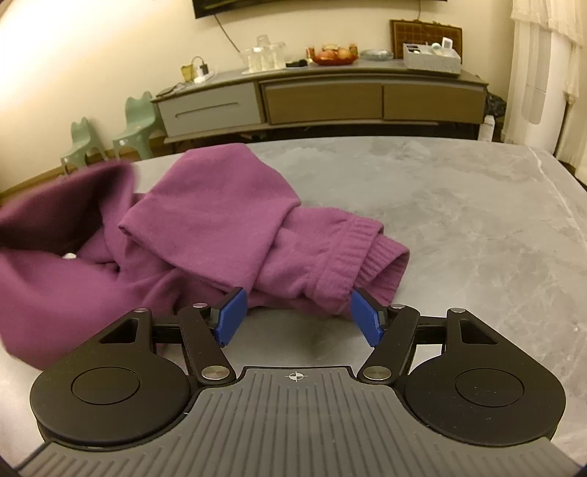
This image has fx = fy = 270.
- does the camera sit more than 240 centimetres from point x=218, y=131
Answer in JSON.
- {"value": false}
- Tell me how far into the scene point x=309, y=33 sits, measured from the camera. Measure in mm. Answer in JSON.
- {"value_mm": 1216}
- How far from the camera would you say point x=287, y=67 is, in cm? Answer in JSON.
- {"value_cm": 115.3}
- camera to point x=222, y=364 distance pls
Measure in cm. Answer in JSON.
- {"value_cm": 6.4}
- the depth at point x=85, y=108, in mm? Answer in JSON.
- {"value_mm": 1545}
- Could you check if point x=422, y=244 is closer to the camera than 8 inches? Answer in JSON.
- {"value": false}
